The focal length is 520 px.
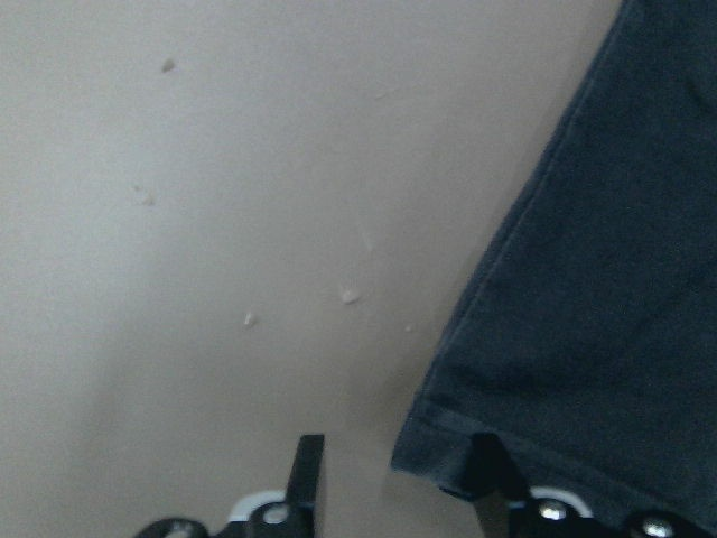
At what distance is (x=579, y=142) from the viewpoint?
15.1 centimetres

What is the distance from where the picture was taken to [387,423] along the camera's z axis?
16.3cm

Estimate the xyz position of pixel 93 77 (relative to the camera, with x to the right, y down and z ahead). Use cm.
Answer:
(-7.4, -5.4, 14.4)

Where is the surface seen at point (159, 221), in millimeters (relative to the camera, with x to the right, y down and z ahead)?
(-58, -15, 151)

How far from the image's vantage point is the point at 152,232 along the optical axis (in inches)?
5.96

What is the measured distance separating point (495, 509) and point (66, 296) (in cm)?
12.9

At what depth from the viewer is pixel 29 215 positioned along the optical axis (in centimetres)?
14.8

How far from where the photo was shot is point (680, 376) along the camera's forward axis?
0.156 m

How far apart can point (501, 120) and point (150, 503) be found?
15.7cm

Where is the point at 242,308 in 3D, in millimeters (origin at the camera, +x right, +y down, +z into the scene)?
(-35, 11, 156)

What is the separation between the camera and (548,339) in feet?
0.503

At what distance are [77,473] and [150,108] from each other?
112 mm

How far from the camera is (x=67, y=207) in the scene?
0.149 metres

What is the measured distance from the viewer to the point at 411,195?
6.12 inches

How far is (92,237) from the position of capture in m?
0.150

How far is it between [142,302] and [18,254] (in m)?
0.037

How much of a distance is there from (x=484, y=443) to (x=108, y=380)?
0.362 ft

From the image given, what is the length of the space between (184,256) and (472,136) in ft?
0.301
